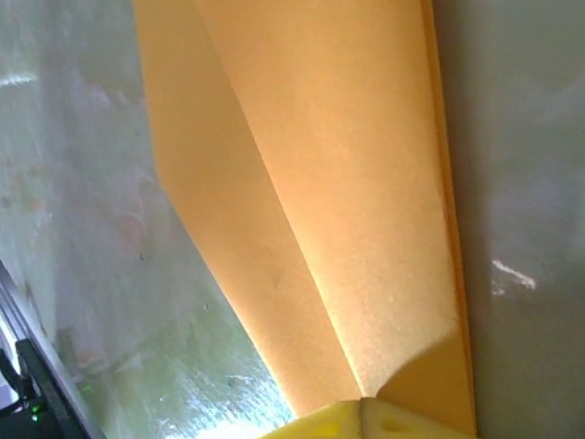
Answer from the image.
fingertip-to-orange paper sheet at pixel [288, 46] lateral offset: 12 mm left.
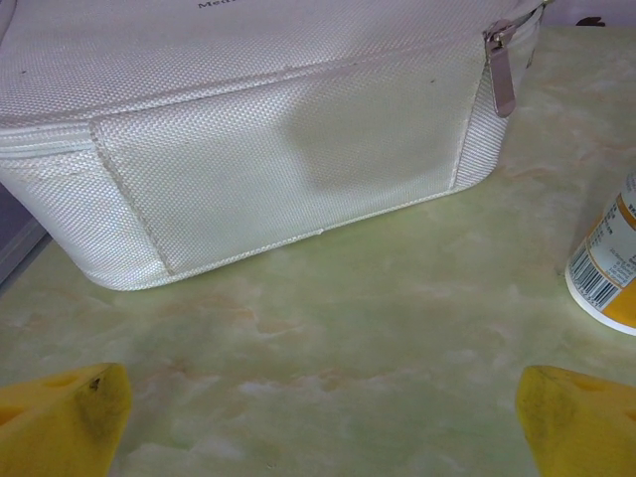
fingertip-to-bottle at pixel [601, 267] lateral offset: 111 mm right.
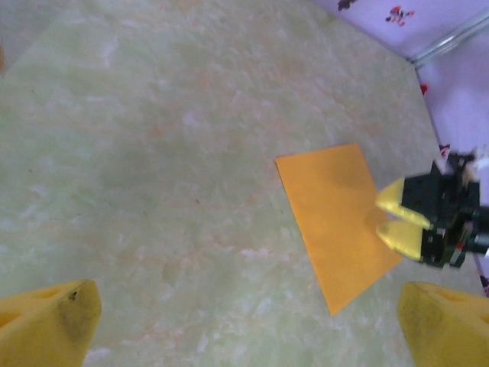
fingertip-to-thin orange paper sheet at pixel [328, 183] lateral offset: 110 mm right.
